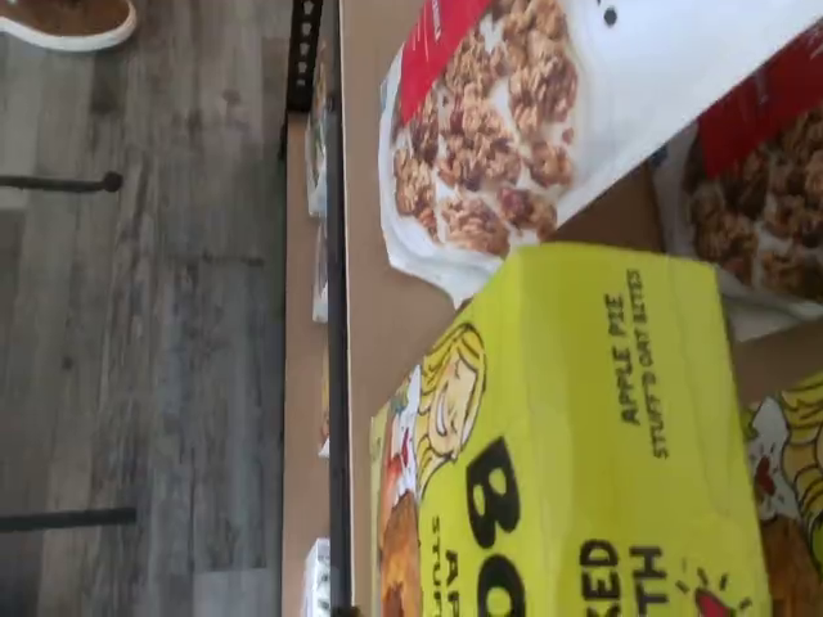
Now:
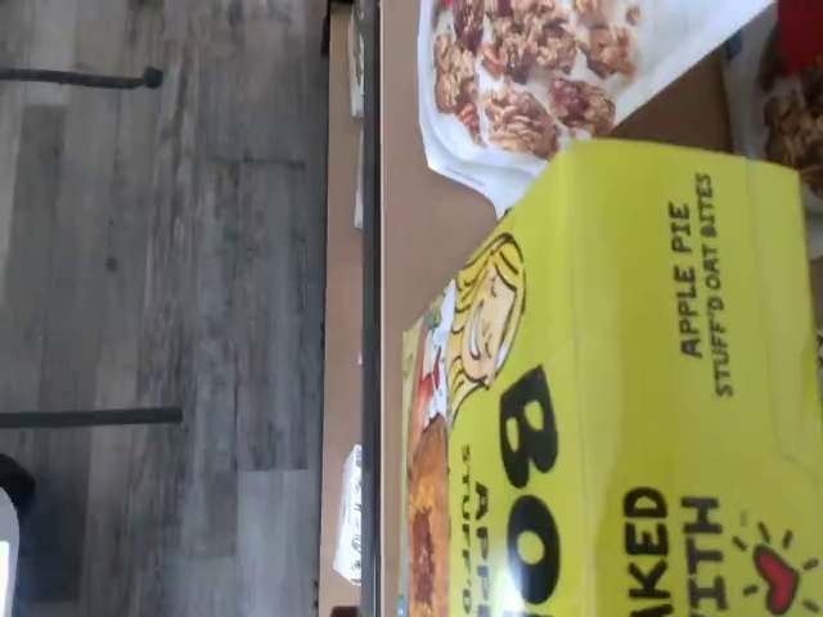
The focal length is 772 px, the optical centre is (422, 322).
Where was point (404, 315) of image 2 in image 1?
[370, 404]
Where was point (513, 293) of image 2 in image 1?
[475, 374]
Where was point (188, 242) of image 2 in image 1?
[146, 339]
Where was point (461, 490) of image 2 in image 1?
[431, 559]
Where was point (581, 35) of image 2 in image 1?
[525, 151]
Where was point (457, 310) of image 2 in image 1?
[422, 393]
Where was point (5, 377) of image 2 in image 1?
out of view
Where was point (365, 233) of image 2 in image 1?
[331, 326]
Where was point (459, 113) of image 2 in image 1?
[418, 216]
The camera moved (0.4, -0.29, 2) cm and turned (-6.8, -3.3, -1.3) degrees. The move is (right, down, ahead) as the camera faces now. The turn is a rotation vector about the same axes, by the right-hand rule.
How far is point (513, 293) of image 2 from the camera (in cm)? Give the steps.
In image 1: (475, 374)
Lens distortion: small
Corrected for the turn = (475, 374) rotated by (6.8, 3.3, 1.3) degrees = (520, 284)
Shift in y = 284 - 293 = -9 px, too small to triangulate
Depth by eye ≈ 16.0 cm
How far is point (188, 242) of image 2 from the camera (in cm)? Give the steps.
In image 1: (146, 339)
Lens distortion: small
Corrected for the turn = (146, 339) rotated by (6.8, 3.3, 1.3) degrees = (195, 242)
Shift in x = 195 - 188 = 7 px, too small to triangulate
Depth by eye ≈ 103.0 cm
